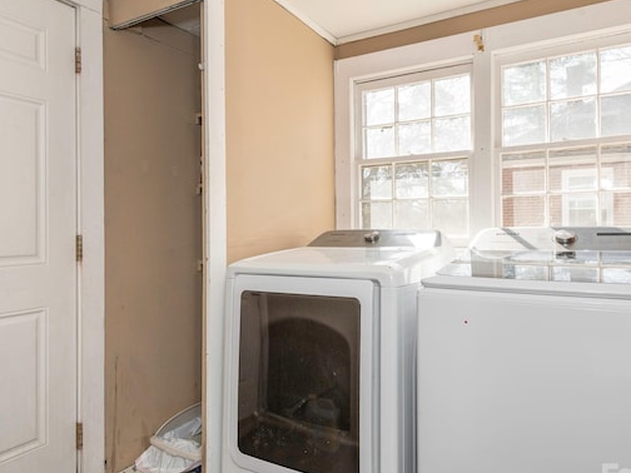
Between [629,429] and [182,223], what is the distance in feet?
7.34

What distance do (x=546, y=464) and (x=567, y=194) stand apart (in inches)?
60.6

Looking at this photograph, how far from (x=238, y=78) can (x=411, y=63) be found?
3.65ft

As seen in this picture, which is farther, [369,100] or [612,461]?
[369,100]

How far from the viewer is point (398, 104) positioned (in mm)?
2672

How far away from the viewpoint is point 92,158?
207 cm

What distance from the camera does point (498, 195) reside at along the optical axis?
2.35 m

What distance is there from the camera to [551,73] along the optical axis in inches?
87.2

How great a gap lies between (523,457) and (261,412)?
3.05 feet

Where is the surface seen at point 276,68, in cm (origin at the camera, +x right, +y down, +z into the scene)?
(-21, -89, 225)

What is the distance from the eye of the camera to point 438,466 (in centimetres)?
121

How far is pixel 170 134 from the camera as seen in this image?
2.45 m

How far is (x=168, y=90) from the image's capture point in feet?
8.02

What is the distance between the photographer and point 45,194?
1930 mm

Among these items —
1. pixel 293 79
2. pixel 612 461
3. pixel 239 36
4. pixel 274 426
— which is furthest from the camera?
pixel 293 79

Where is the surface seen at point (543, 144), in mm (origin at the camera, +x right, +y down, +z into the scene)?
(1217, -490, 2215)

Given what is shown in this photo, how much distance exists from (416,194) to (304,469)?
66.3 inches

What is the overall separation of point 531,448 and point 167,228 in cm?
204

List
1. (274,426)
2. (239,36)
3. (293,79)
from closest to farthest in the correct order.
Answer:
(274,426)
(239,36)
(293,79)

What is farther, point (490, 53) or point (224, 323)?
point (490, 53)

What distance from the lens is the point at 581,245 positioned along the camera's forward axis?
1.74 meters

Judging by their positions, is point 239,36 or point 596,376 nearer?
point 596,376

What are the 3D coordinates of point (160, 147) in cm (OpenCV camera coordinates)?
(-85, -50, 239)
